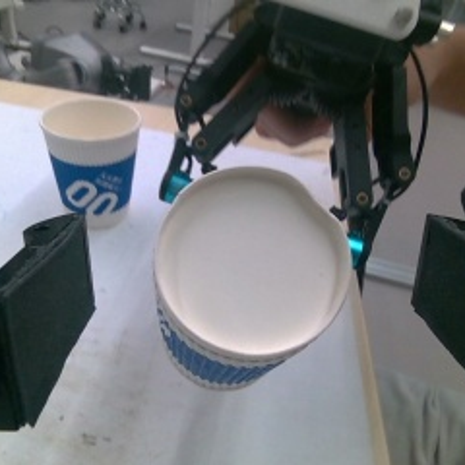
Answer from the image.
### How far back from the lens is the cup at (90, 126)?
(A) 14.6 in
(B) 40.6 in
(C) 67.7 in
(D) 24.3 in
A

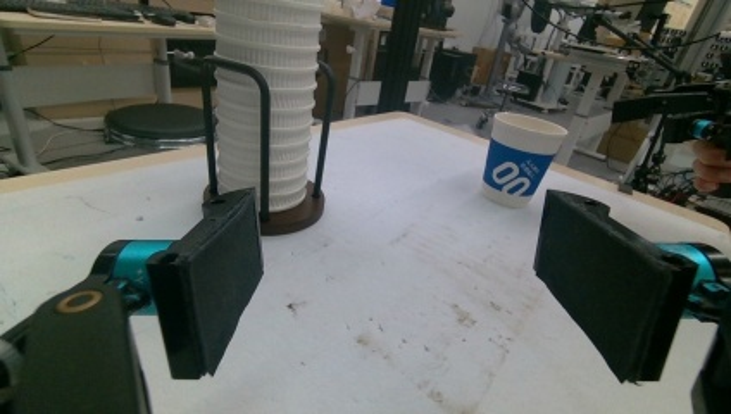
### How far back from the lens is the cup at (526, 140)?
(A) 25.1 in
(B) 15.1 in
B

